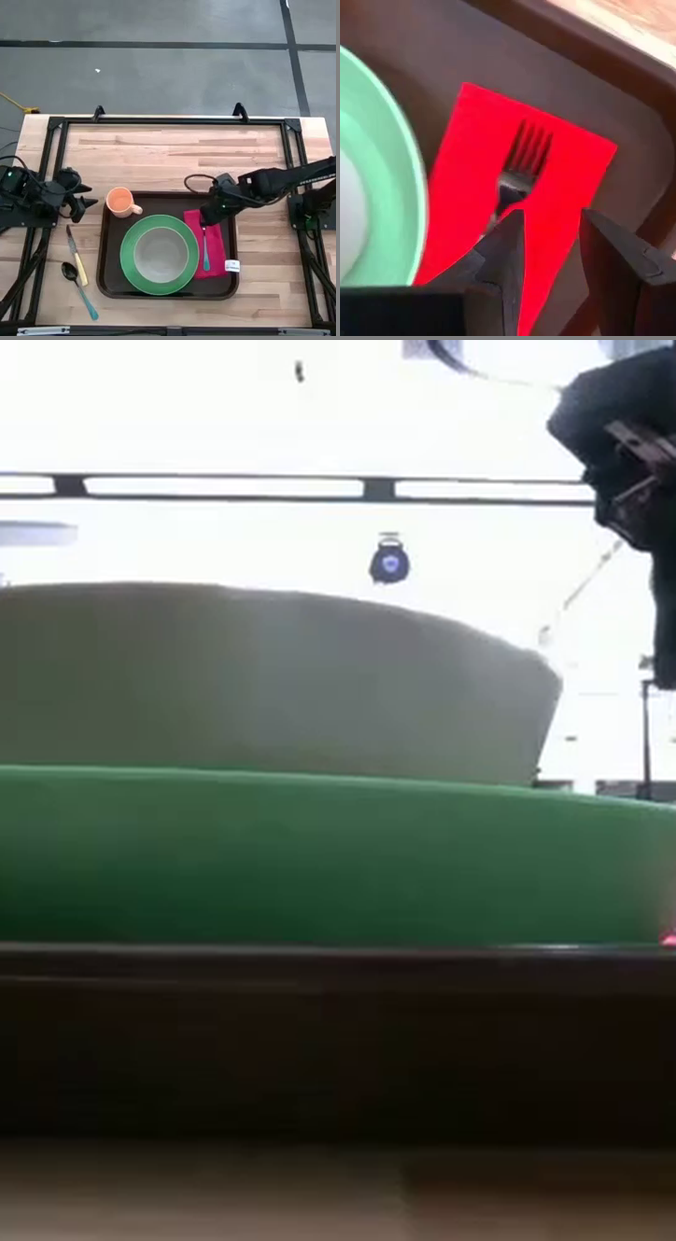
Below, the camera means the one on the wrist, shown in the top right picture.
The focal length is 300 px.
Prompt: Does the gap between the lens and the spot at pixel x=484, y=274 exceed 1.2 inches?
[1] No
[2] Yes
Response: 2

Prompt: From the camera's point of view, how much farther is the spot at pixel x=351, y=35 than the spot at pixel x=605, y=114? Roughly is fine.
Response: 2 inches

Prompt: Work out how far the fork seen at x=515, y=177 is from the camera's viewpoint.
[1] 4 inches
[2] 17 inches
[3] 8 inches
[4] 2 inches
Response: 3

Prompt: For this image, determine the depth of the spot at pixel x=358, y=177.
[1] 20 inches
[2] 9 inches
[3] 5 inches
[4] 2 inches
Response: 2

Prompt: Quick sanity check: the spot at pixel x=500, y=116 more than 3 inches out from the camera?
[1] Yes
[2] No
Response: 1

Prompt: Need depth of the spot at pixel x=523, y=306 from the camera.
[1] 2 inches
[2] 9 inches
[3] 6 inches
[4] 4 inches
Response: 2

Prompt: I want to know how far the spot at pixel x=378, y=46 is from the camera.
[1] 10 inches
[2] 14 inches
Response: 1

